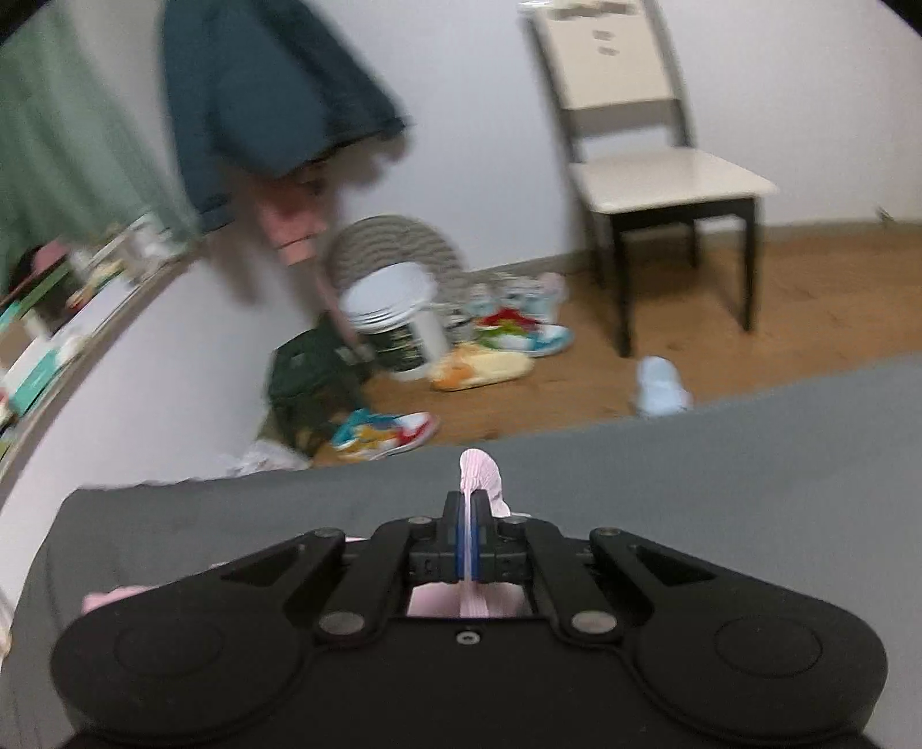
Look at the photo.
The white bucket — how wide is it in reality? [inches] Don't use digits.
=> Eight inches.
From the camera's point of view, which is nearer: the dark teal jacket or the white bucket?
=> The dark teal jacket.
